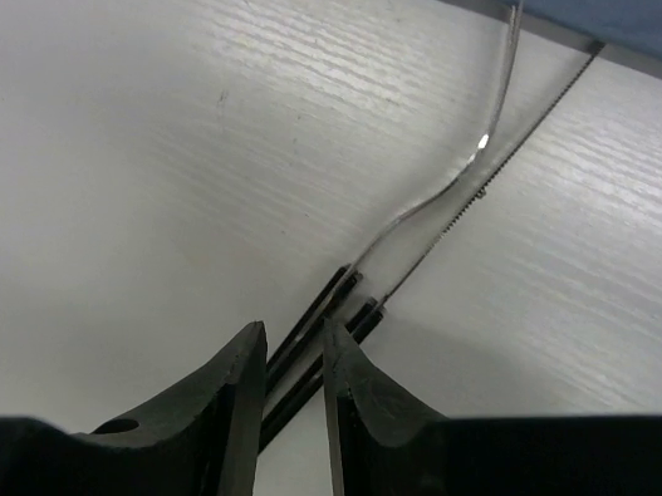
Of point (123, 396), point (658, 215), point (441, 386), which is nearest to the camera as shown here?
point (658, 215)

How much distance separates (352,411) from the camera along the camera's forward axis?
0.274 ft

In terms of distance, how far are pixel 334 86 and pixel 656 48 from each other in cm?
10.2

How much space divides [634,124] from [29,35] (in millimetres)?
229

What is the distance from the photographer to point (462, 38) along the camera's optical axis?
0.172 m

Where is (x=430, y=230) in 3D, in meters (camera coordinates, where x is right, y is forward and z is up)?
(0.036, 0.184, 0.006)

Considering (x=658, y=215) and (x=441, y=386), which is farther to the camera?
(x=441, y=386)

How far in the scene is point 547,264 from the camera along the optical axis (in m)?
0.179

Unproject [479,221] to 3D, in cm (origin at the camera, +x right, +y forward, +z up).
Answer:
(5.3, 18.1, 0.9)

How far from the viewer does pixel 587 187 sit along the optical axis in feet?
0.568

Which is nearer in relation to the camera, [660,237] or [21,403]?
[660,237]

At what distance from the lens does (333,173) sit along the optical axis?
187mm

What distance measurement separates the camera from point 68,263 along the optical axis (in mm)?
214

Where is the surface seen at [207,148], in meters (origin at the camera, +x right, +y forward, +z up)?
(-0.048, 0.194, 0.039)

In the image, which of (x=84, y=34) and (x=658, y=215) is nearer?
(x=658, y=215)

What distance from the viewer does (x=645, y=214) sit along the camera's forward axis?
0.561 feet

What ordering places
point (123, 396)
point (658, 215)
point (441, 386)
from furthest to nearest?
point (123, 396), point (441, 386), point (658, 215)

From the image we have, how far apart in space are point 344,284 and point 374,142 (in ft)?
0.175

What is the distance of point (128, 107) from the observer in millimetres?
196

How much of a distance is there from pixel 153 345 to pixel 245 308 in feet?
0.156

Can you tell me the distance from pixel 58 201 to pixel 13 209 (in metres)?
0.024

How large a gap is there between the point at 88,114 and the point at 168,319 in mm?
90

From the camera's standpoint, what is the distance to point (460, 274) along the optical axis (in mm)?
185
